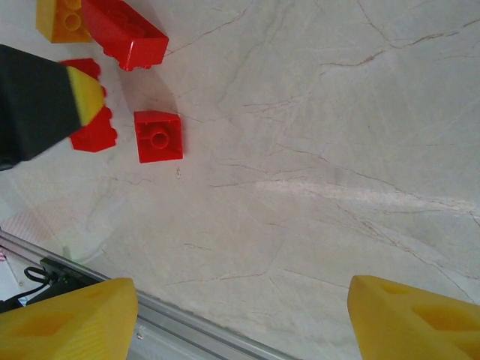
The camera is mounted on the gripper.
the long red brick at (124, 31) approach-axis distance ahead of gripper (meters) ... 0.131
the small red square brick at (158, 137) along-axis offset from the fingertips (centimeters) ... 13.9
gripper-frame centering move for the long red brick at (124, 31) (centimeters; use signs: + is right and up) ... (-7.0, 7.5)
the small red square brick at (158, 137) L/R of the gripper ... left
